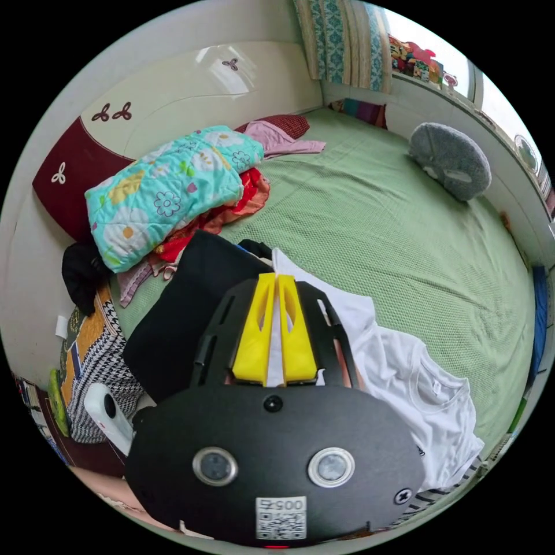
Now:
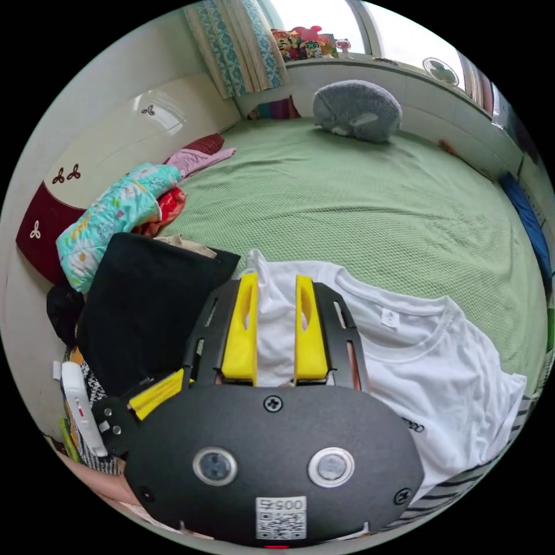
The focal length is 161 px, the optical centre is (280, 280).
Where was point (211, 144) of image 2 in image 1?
[296, 126]
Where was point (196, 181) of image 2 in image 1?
[281, 169]
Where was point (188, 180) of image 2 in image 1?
[269, 162]
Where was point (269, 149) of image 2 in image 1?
[365, 164]
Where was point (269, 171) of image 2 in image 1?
[372, 199]
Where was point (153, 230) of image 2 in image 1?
[227, 218]
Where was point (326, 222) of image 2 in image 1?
[422, 296]
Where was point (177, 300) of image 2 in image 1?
hidden
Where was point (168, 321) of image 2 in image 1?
hidden
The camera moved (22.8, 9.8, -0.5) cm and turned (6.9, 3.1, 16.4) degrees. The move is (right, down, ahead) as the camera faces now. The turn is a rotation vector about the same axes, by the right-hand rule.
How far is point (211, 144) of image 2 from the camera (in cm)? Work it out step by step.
Same point in image 1: (296, 126)
Lens distortion: too large to triangulate
Depth: about 66.6 cm
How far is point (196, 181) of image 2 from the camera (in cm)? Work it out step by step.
Same point in image 1: (281, 169)
Lens distortion: too large to triangulate
Depth: about 57.3 cm
